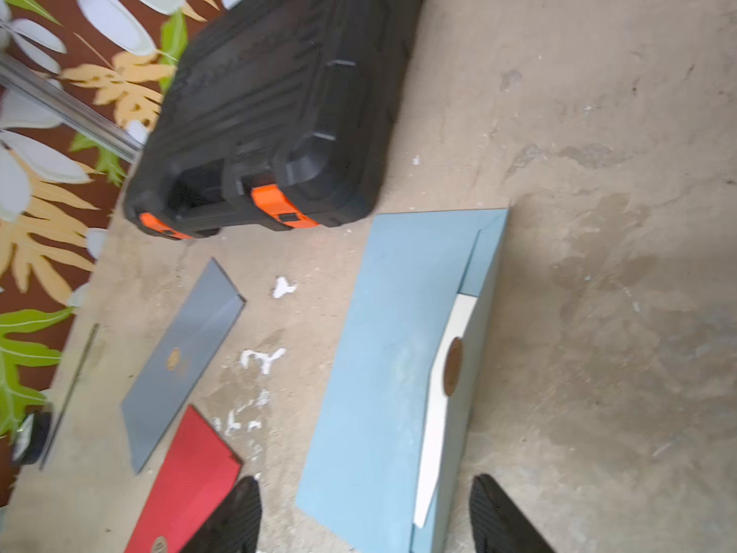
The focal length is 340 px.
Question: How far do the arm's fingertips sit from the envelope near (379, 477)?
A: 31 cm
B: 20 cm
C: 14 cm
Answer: C

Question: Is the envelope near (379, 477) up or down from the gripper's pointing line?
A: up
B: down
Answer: B

